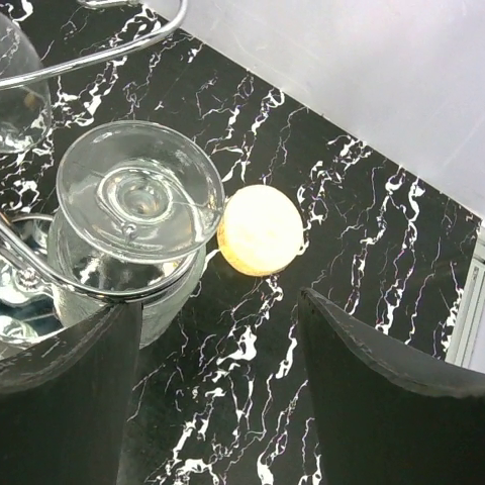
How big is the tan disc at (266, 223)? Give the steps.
Actual span ≈ 10.8 cm
Endpoints: (228, 262), (290, 200)
Span in the image = √((290 - 228)² + (262 - 200)²) = 88 px
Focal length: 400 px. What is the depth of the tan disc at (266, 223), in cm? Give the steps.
Distance from the camera = focal length · actual span / span in the image = 400 · 10.8 / 88 = 49.1 cm
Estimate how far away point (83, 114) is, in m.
0.499
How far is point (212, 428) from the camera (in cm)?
43.8
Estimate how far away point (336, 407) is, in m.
0.097
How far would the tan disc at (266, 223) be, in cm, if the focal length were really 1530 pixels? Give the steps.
Distance from the camera = focal length · actual span / span in the image = 1530 · 10.8 / 88 = 187.8 cm
